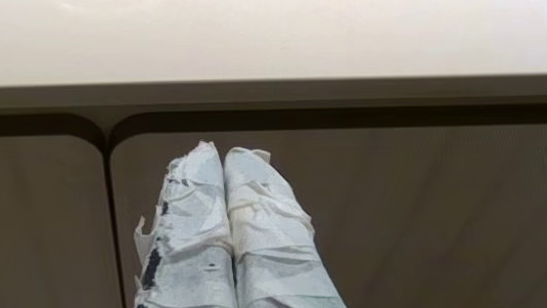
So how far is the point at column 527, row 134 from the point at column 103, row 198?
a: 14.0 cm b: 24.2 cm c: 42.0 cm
b
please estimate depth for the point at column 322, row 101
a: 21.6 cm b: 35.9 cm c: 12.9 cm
b
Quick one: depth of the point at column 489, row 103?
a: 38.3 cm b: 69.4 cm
a
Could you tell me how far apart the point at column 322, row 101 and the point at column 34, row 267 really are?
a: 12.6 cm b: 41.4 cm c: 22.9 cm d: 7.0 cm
c
